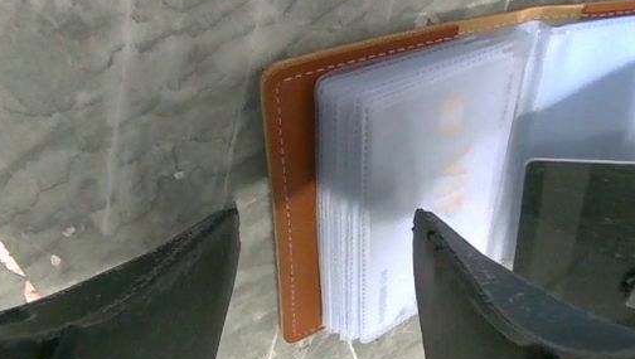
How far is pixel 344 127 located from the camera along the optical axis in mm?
134

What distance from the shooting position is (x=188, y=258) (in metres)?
0.110

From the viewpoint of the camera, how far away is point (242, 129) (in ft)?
0.456

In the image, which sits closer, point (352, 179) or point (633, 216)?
point (352, 179)

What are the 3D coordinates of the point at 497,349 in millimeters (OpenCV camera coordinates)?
(23, 21, 68)

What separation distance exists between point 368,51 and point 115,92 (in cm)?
6.1

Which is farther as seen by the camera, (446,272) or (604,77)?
(604,77)

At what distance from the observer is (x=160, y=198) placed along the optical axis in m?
0.140

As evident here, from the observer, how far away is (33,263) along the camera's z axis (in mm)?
135

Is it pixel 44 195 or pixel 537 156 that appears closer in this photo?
pixel 44 195

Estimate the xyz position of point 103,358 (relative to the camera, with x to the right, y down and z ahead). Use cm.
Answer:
(-2.8, 2.3, 7.3)

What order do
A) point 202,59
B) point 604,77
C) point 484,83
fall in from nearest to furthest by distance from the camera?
point 202,59 < point 484,83 < point 604,77

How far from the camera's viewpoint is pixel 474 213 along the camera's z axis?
0.573 feet

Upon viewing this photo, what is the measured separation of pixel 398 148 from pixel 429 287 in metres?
0.040

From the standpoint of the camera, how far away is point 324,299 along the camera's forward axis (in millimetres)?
176

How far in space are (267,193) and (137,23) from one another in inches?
2.34

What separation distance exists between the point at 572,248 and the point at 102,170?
150mm

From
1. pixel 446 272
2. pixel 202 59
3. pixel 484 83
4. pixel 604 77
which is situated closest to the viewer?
pixel 446 272

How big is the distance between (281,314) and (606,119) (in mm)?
125

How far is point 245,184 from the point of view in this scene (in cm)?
14.9

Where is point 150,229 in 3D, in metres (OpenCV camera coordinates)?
(-0.043, 0.013, 0.144)

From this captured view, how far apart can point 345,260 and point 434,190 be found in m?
0.033

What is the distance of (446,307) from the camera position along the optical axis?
9.8 cm
